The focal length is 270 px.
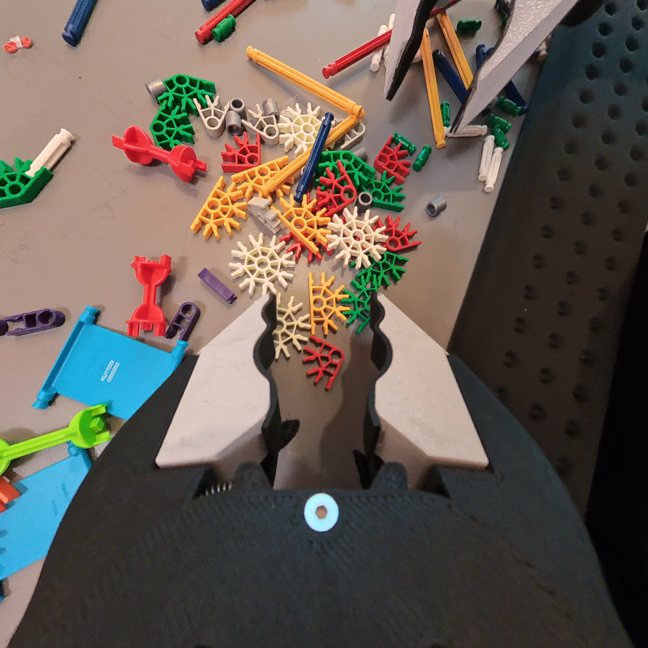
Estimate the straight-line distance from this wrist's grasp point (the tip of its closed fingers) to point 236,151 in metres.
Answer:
0.11

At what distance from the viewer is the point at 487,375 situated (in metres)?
0.15

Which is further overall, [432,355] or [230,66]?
[230,66]

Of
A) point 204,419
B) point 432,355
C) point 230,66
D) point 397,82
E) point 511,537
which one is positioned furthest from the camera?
point 230,66

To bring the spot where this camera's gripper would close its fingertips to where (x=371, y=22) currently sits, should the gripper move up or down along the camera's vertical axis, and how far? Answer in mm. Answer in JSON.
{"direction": "up", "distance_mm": 205}

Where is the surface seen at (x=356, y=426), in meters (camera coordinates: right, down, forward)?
(0.019, 0.061, 0.160)

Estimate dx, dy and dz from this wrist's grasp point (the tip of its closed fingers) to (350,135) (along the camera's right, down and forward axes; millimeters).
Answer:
(18, -111, 30)

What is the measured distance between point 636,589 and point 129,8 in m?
0.45

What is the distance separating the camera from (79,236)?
0.503ft

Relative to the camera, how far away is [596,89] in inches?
7.52

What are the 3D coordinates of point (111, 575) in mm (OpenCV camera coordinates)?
(-33, 39, 42)

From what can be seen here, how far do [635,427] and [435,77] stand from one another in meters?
0.25

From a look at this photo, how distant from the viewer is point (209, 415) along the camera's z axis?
0.234ft

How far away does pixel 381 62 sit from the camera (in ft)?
0.64

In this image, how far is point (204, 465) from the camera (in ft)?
0.20

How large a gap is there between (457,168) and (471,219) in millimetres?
39

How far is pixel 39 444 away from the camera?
0.420 ft

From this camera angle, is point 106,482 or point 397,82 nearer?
point 106,482

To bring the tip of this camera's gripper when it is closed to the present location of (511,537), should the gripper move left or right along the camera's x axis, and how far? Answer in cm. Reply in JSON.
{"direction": "right", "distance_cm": 3.4}

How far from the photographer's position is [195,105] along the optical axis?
166 millimetres

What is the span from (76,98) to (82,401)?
0.18m

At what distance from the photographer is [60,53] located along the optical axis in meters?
0.17

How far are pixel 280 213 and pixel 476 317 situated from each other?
13.4 cm

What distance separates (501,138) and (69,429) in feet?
1.04

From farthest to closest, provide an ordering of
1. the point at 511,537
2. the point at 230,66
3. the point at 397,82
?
the point at 230,66
the point at 397,82
the point at 511,537

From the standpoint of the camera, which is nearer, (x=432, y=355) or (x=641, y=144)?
(x=432, y=355)

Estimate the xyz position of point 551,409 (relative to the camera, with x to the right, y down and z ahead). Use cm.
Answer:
(13.1, 4.9, 15.6)
